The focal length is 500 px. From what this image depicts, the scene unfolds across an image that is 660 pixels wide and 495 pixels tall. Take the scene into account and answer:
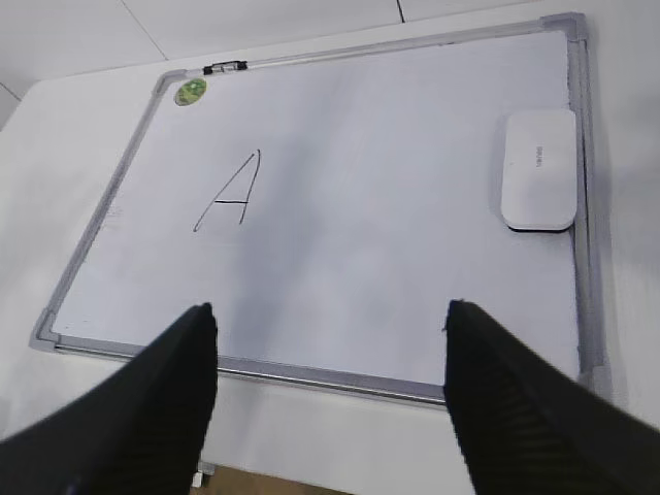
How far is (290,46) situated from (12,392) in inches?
22.87

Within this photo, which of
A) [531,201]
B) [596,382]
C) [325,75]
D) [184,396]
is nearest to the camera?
[184,396]

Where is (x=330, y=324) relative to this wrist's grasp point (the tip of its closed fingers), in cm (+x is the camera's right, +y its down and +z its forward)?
(-0.1, 6.7, 36.7)

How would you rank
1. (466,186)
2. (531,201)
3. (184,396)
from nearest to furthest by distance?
(184,396)
(531,201)
(466,186)

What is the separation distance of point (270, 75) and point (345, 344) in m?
0.430

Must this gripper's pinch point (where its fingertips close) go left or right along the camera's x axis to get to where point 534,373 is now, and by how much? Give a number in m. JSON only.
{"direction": "right", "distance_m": 0.036}

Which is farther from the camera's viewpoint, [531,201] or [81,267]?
[81,267]

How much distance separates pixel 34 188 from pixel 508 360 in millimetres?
857

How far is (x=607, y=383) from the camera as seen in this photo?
0.385 meters

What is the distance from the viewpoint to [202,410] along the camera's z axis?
0.356 feet

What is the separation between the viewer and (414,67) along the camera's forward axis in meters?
0.636

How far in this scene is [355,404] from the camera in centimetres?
44.3

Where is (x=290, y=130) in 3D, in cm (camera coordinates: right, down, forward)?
(-5.5, -12.7, 65.4)

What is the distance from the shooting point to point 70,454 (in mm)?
64

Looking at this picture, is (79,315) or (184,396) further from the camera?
(79,315)

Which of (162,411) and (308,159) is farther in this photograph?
(308,159)

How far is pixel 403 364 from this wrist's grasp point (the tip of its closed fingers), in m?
0.341

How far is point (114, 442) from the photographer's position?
67 mm

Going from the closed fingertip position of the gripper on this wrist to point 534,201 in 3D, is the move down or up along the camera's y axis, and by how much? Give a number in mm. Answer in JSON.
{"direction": "up", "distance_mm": 49}

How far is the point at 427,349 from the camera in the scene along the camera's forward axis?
1.453 ft

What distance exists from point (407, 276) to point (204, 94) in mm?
456

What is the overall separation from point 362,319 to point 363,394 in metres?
0.071

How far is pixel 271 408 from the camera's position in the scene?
46.7cm

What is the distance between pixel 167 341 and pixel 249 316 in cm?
43.9

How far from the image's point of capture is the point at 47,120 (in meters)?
0.885

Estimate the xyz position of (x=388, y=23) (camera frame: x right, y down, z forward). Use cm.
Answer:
(7.8, -28.8, 71.3)

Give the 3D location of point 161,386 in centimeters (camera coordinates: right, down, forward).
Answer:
(-2.8, 2.6, 8.4)
